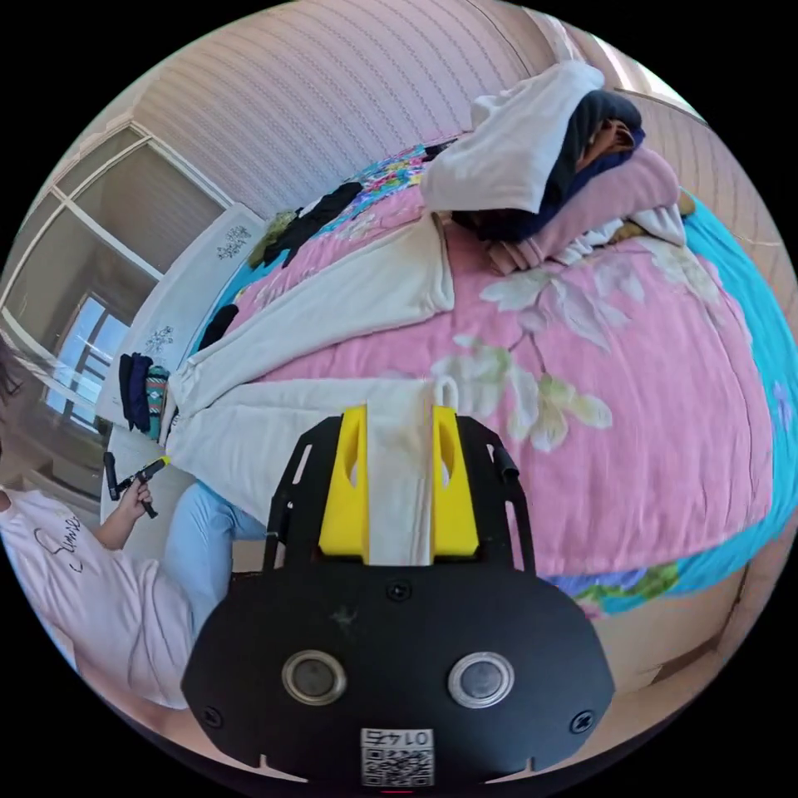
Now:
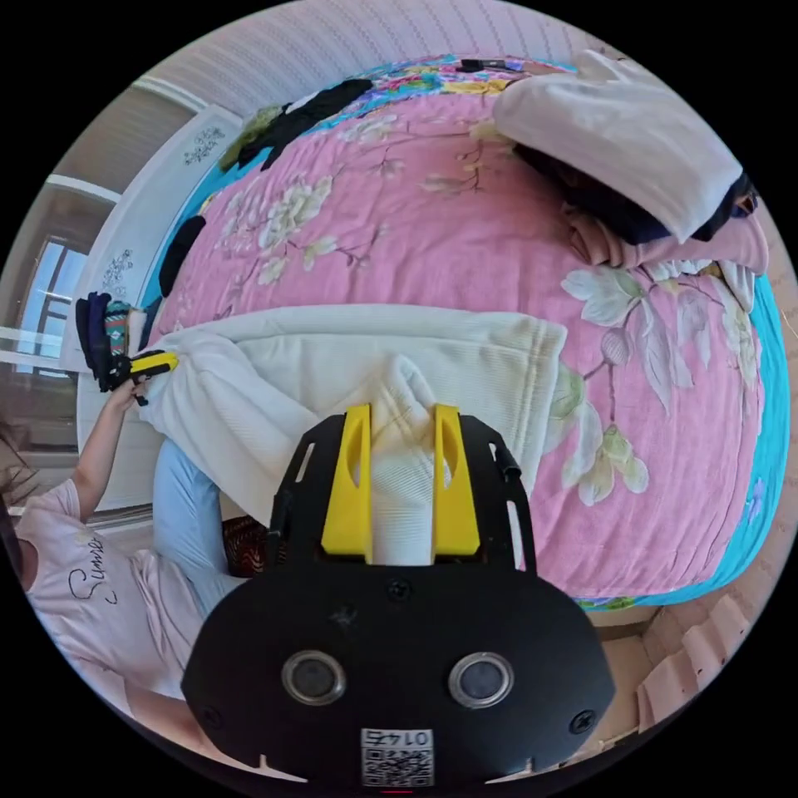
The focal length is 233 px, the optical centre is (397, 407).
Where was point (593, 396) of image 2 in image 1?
[522, 360]
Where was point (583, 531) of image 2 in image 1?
[552, 481]
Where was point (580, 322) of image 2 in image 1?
[497, 314]
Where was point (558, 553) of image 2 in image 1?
[534, 512]
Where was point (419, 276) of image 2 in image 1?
[383, 320]
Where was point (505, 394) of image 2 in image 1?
[444, 377]
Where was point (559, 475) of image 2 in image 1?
[506, 430]
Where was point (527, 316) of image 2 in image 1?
[455, 323]
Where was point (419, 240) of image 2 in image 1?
[384, 299]
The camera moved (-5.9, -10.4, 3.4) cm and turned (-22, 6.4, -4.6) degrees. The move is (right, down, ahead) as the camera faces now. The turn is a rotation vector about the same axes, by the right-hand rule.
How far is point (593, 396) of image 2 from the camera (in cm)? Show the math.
Same point in image 1: (522, 360)
Lens distortion: too large to triangulate
Depth ≈ 15.3 cm
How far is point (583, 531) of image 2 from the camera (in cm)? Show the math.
Same point in image 1: (552, 481)
Lens distortion: too large to triangulate
Depth ≈ 14.5 cm
